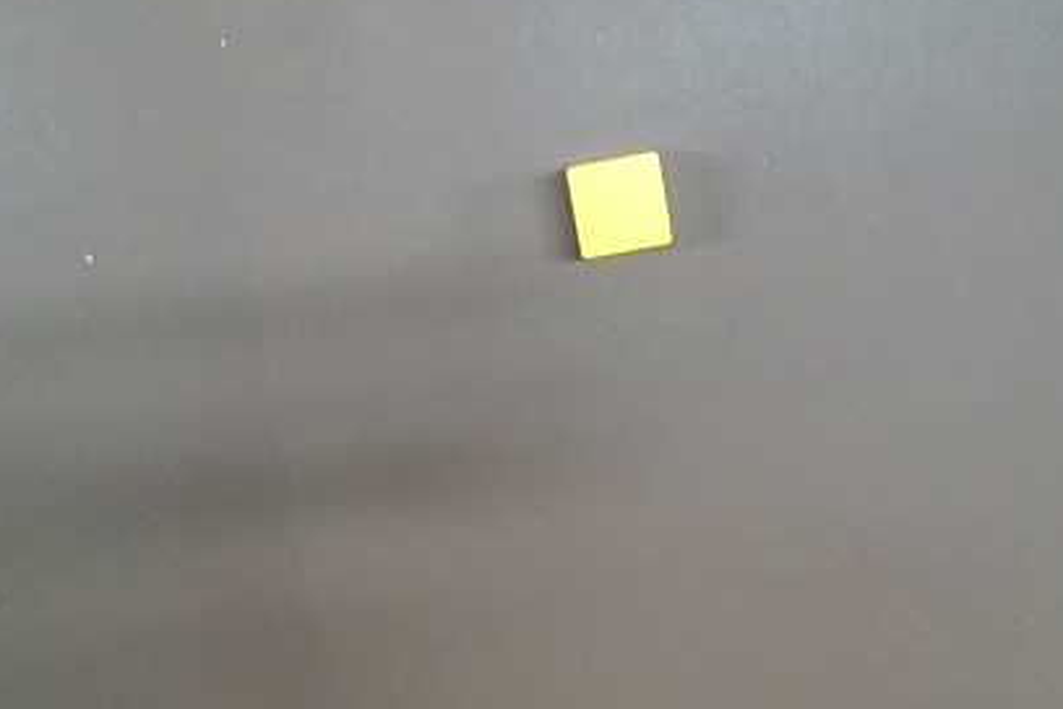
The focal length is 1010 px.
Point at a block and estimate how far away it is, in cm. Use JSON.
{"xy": [621, 212], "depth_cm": 55.5}
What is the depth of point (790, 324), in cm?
59.8
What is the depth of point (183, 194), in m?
0.584
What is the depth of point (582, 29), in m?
0.558
